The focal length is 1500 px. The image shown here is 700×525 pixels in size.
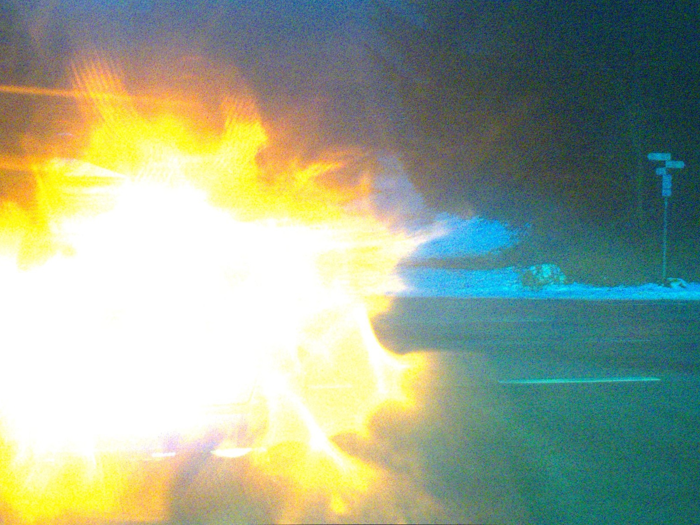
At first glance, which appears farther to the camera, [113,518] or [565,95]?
[565,95]

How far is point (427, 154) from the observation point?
48.0 m

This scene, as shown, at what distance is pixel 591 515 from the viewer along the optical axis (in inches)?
311

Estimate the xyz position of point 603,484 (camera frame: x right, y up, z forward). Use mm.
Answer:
(1463, -1272, 8625)

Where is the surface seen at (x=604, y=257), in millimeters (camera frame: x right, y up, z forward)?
(5560, 122, 32652)

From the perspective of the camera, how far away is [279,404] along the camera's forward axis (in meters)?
7.94

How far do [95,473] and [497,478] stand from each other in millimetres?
2453

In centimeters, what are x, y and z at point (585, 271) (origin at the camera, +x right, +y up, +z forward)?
(512, -18, 3256)

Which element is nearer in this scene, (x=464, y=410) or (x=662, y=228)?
(x=464, y=410)

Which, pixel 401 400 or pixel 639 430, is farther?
pixel 401 400

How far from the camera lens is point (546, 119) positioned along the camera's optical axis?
45584 millimetres

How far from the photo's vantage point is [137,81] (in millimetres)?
7747

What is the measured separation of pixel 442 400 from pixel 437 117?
36.8 meters

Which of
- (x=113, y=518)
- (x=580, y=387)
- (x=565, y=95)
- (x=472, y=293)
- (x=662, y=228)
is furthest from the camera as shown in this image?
(x=565, y=95)

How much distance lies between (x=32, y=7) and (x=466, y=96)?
14.9 metres

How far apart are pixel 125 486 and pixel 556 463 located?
115 inches

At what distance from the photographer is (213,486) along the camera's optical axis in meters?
7.86

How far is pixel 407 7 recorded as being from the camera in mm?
49345

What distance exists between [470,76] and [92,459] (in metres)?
40.3

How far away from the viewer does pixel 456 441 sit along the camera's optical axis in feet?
33.6

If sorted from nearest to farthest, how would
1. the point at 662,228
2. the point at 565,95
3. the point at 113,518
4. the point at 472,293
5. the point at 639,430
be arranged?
the point at 113,518, the point at 639,430, the point at 472,293, the point at 662,228, the point at 565,95

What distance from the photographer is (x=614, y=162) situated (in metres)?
45.9

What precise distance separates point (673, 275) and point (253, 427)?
83.9 ft
